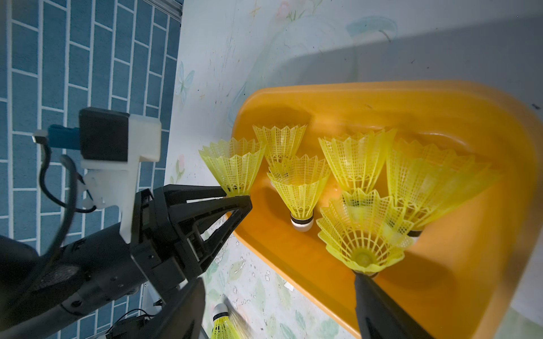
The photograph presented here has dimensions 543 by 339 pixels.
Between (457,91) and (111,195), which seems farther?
(111,195)

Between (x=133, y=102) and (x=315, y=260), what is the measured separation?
2.155ft

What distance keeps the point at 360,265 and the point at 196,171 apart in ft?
1.307

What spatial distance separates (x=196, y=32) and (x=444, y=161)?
1.827 ft

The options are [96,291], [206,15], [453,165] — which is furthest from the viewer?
[206,15]

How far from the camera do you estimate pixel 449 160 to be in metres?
0.129

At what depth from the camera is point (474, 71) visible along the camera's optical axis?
0.486 feet

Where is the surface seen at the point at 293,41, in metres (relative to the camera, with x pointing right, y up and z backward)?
(0.028, 0.177, -0.270)

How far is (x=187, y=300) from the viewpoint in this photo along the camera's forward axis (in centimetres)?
8.3

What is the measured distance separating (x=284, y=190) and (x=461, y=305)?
14.5 centimetres

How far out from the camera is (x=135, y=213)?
0.476ft

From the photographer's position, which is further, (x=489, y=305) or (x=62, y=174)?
(x=62, y=174)

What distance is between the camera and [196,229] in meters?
0.156

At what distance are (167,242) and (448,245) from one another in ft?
0.720

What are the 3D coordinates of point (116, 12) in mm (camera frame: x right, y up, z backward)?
(-415, 401, -504)

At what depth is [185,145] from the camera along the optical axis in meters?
0.495

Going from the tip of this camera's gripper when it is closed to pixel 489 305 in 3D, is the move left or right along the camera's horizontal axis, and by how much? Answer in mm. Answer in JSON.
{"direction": "right", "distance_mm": 107}

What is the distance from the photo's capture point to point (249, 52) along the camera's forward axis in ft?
1.096

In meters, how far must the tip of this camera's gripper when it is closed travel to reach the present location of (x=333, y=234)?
0.088

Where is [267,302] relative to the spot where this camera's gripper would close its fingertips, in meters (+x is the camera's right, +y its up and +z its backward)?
(-0.010, -0.129, -0.193)

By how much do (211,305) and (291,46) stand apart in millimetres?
469

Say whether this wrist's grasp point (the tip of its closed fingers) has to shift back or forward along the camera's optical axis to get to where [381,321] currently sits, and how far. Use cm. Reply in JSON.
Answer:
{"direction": "back", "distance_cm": 2.9}

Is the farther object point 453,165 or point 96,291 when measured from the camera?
point 96,291

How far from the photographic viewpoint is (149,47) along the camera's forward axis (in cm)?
56.7

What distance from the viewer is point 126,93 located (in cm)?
55.5

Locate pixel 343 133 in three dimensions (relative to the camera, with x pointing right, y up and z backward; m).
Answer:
(0.077, 0.043, -0.210)

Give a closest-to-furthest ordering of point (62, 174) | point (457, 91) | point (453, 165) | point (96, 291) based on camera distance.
1. point (457, 91)
2. point (453, 165)
3. point (96, 291)
4. point (62, 174)
